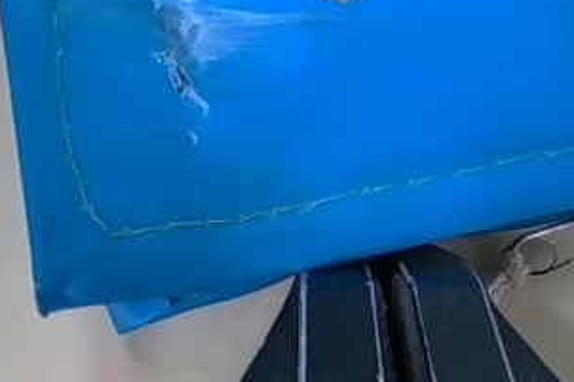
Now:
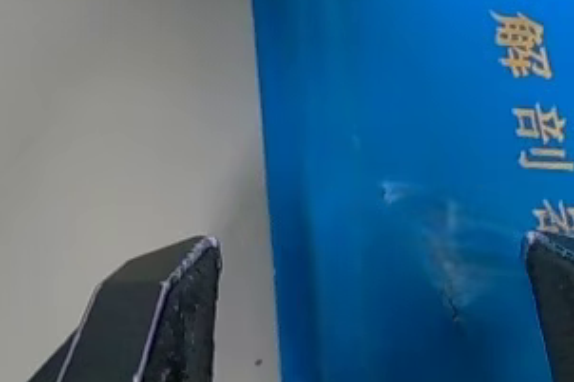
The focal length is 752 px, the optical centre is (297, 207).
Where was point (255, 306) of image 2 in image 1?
hidden
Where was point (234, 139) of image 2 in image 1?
out of view
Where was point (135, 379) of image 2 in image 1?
on the gripper
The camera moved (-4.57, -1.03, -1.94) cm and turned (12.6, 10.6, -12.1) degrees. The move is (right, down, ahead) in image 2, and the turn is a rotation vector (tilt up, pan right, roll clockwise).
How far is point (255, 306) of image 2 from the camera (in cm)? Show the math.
Same point in image 1: hidden, so can't triangulate
Depth ≈ 12.3 cm
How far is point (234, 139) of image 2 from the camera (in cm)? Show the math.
Same point in image 1: out of view, so can't triangulate
Depth ≈ 13.3 cm
